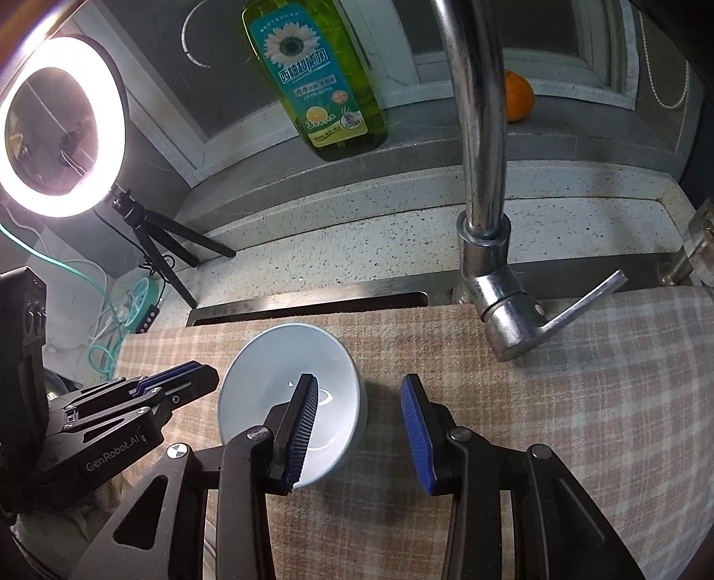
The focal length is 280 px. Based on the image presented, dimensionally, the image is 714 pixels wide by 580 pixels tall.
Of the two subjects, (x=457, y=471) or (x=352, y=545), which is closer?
(x=457, y=471)

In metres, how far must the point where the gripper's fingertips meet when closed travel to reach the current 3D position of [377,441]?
0.081

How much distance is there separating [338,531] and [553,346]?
0.213m

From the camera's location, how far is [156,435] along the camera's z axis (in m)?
0.098

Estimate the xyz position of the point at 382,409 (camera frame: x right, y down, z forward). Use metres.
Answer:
(0.017, 0.073, 0.194)

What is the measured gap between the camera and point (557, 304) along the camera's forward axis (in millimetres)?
179

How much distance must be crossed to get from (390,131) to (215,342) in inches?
12.37

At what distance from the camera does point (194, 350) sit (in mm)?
296

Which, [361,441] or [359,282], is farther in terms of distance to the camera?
[359,282]

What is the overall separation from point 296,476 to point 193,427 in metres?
0.250

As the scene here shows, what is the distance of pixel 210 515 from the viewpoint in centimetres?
18.6

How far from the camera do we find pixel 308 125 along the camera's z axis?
0.746 ft

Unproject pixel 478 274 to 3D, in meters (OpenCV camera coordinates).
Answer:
(0.082, -0.025, 0.175)

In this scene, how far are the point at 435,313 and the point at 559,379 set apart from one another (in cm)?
11.2

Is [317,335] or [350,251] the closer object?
[317,335]

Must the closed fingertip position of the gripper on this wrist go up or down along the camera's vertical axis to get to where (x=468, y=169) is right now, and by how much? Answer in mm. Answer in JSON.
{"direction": "up", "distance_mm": 106}

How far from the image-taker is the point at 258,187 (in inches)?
12.22

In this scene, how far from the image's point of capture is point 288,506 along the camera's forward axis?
0.584 feet

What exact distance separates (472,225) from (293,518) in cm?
25.1

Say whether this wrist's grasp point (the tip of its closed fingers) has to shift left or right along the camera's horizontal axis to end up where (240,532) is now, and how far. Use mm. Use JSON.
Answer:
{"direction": "left", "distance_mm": 26}

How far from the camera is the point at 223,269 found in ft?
1.305

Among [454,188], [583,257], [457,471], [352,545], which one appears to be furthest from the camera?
[454,188]

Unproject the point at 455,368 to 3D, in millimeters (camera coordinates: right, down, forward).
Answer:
(70, 43, 189)

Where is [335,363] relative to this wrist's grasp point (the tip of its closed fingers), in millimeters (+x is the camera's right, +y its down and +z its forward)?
(-16, -2, 46)

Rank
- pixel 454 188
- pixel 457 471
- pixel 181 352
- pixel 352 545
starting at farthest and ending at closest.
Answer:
1. pixel 181 352
2. pixel 454 188
3. pixel 352 545
4. pixel 457 471

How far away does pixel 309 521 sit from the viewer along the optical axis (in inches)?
6.65

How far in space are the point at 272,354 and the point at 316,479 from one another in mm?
96
